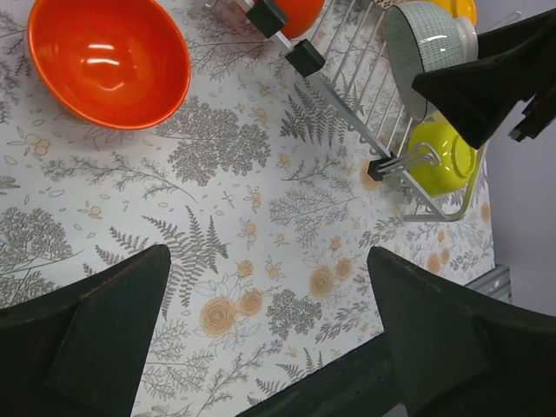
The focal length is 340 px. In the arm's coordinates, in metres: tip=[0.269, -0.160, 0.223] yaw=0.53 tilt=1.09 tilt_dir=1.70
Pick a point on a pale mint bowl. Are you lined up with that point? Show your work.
Pale mint bowl: pixel (423, 43)
Where the gripper would land if it went straight down: (139, 244)
Gap right in the picture ≈ 0.166 m
Gap up in the picture ≈ 0.162 m
Picture right, in the arm's axes = (cos(yaw), sin(yaw)) = (cos(0.53), sin(0.53)) = (0.863, 0.506)
Picture up, in the arm's axes = (-sin(yaw), cos(yaw)) = (-0.506, 0.863)
Move = gap right * picture right + gap up * picture up = 0.166 * (0.863, 0.506) + 0.162 * (-0.506, 0.863) = (0.061, 0.224) m
New position = tip + move = (0.269, -0.160) + (0.061, 0.224) = (0.330, 0.064) m
Distance to move = sqrt(0.061^2 + 0.224^2) = 0.232 m
Lined up (within 0.02 m)? 0.232 >= 0.02, so no
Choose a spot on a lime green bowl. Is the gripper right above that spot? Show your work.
Lime green bowl: pixel (448, 177)
Where the gripper would land if it went straight down: (139, 244)
Gap right in the picture ≈ 0.363 m
Gap up in the picture ≈ 0.085 m
Picture right, in the arm's axes = (cos(yaw), sin(yaw)) = (cos(0.53), sin(0.53)) = (0.863, 0.506)
Picture up, in the arm's axes = (-sin(yaw), cos(yaw)) = (-0.506, 0.863)
Move = gap right * picture right + gap up * picture up = 0.363 * (0.863, 0.506) + 0.085 * (-0.506, 0.863) = (0.270, 0.257) m
New position = tip + move = (0.269, -0.160) + (0.270, 0.257) = (0.539, 0.097) m
Distance to move = sqrt(0.270^2 + 0.257^2) = 0.373 m
Lined up (within 0.02 m)? 0.373 >= 0.02, so no
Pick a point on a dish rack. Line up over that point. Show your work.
Dish rack: pixel (394, 162)
Where the gripper would land if it went straight down: (139, 244)
Gap right in the picture ≈ 0.271 m
Gap up in the picture ≈ 0.096 m
Picture right, in the arm's axes = (cos(yaw), sin(yaw)) = (cos(0.53), sin(0.53)) = (0.863, 0.506)
Picture up, in the arm's axes = (-sin(yaw), cos(yaw)) = (-0.506, 0.863)
Move = gap right * picture right + gap up * picture up = 0.271 * (0.863, 0.506) + 0.096 * (-0.506, 0.863) = (0.185, 0.220) m
New position = tip + move = (0.269, -0.160) + (0.185, 0.220) = (0.454, 0.060) m
Distance to move = sqrt(0.185^2 + 0.220^2) = 0.287 m
Lined up before the move (within 0.02 m)? 0.287 >= 0.02, so no
